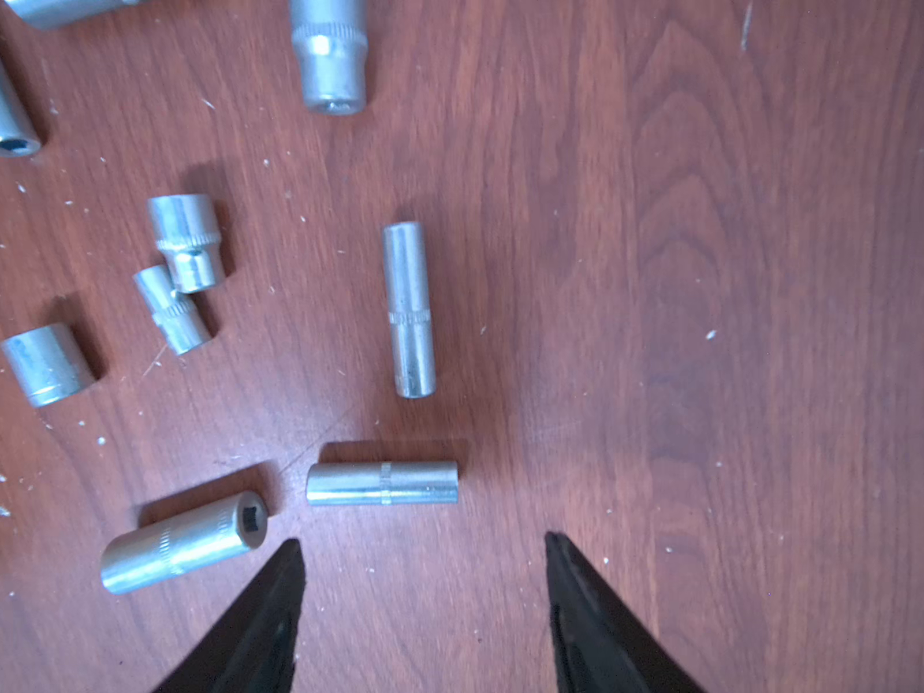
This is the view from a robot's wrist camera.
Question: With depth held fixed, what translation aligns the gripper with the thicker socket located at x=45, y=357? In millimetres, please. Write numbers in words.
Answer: one hundred nine millimetres to the left, thirty-six millimetres up

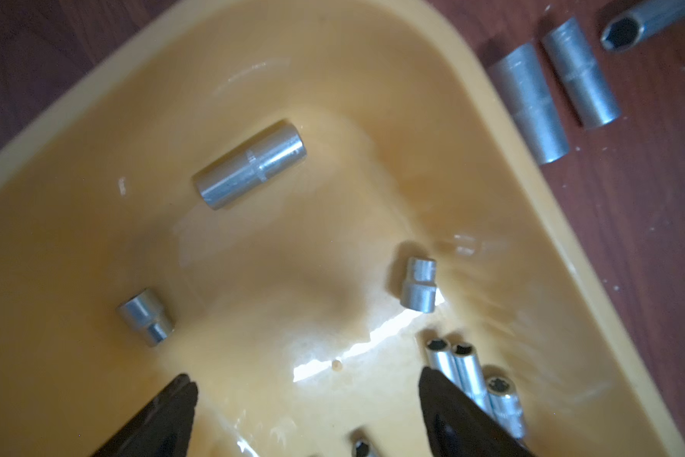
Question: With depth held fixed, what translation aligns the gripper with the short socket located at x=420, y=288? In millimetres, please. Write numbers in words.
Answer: fifty millimetres to the right, twelve millimetres up

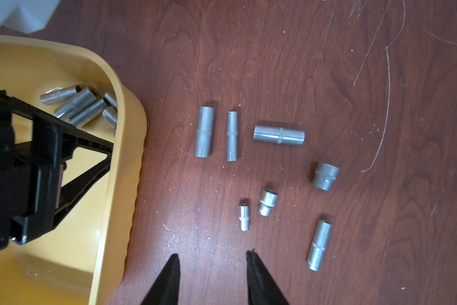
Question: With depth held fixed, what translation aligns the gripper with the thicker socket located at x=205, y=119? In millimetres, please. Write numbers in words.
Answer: fourteen millimetres to the left, forty-one millimetres up

